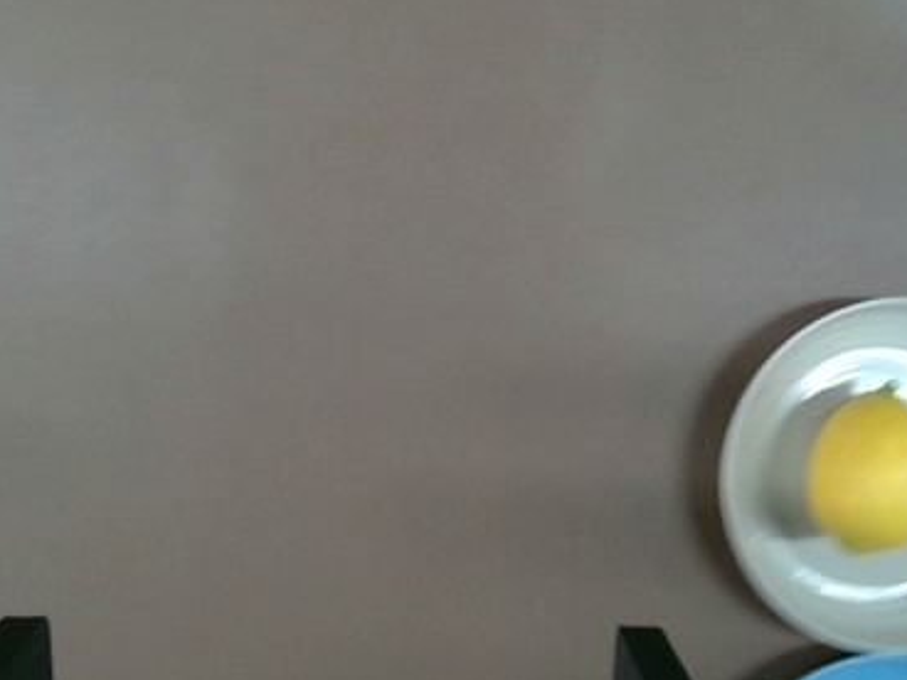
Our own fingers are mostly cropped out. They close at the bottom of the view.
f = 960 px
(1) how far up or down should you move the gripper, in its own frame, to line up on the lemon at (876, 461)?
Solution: Down: 0.041 meters
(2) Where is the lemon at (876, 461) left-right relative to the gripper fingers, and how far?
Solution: Right: 0.252 meters
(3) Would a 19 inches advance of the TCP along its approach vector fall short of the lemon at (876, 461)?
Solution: No
